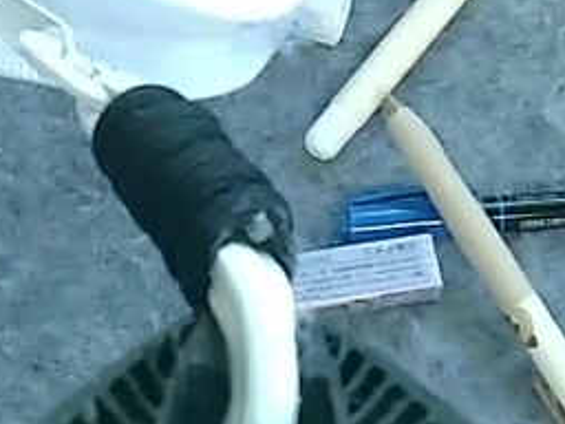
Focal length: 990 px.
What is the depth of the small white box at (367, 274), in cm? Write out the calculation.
Physical size ~ 1.6 cm
Opposite edges: (363, 244), (371, 303)
Size in pixels = sqrt((371 - 363)**2 + (303 - 244)**2) = 60 px
Distance from the camera = focal length * physical size / size in pixels = 990 * 1.6 / 60 = 26.4 cm
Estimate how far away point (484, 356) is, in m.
0.278
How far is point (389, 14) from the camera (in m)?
0.318
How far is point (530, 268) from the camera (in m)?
0.288
